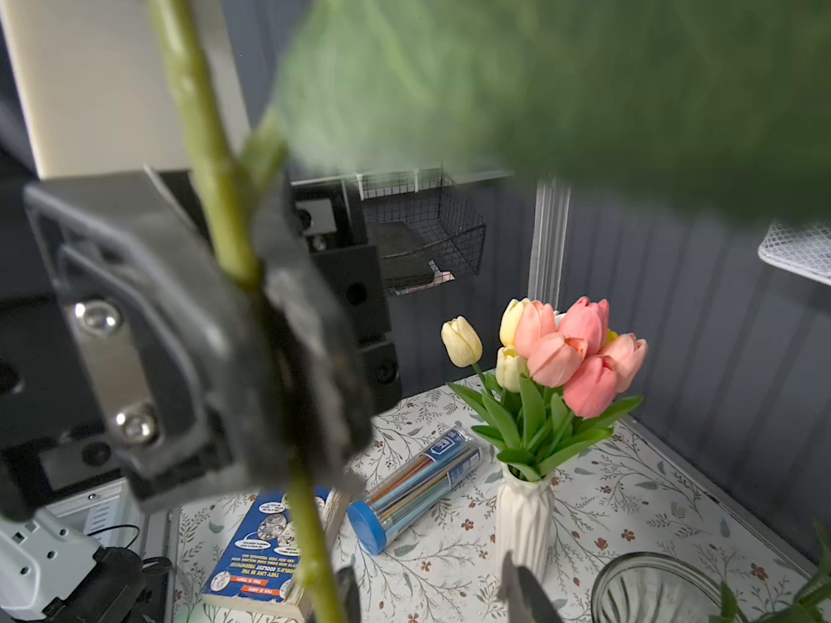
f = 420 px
the coral-pink tulip at [556, 354] how wide
[cm] Leave out the unit.
3.4
Give me the range from the camera to the white vase at [524, 498]. [cm] Leave out the unit.
41.3
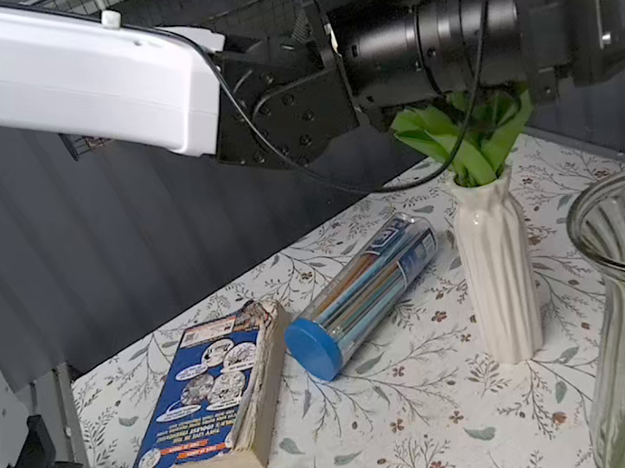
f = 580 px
the white vase at [491, 231] how wide
[cm] Leave out the unit.
5.4
Give me the range from the camera to the white vase at [491, 231]. [cm] Leave out the unit.
47.3
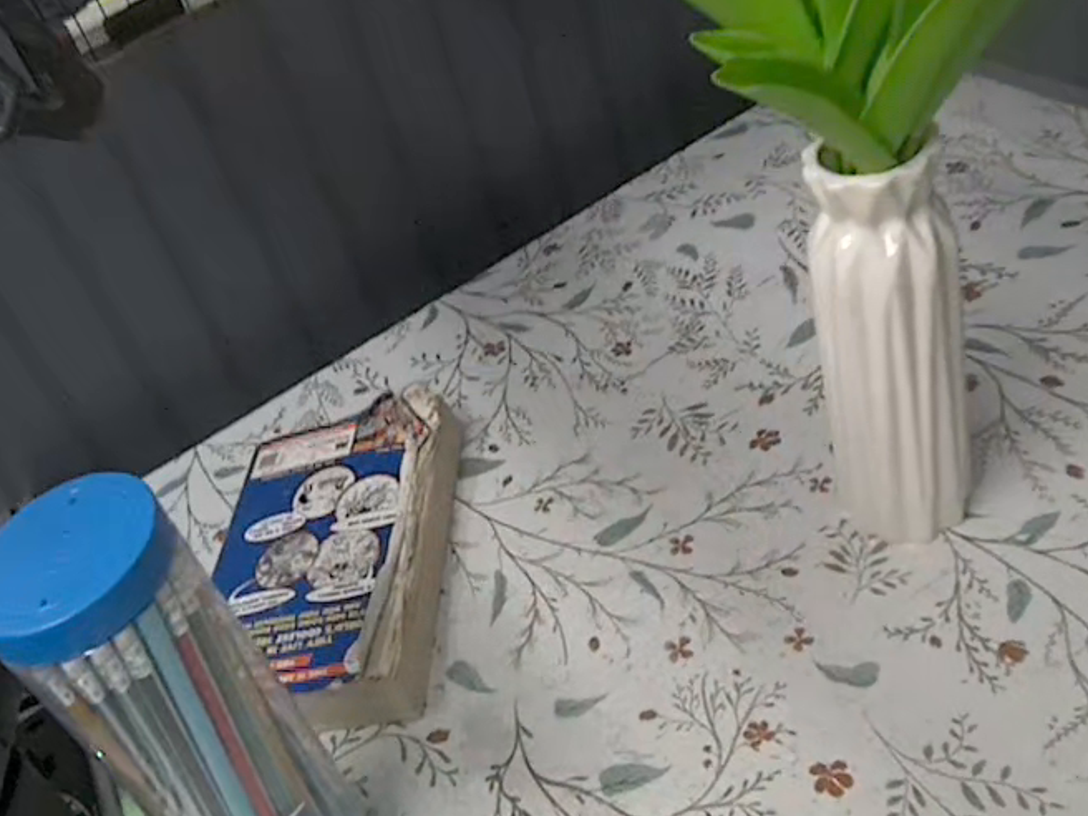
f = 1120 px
Give me the range from the camera to the white vase at [878, 246]. [cm] Leave out the unit.
42.6
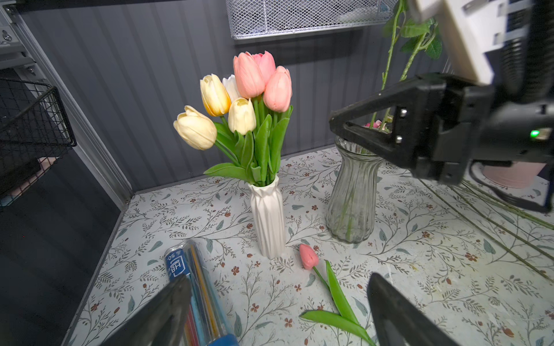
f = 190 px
Give me the range from the camera to the pink tulip at [278, 94]. [cm] Leave out the unit.
22.0
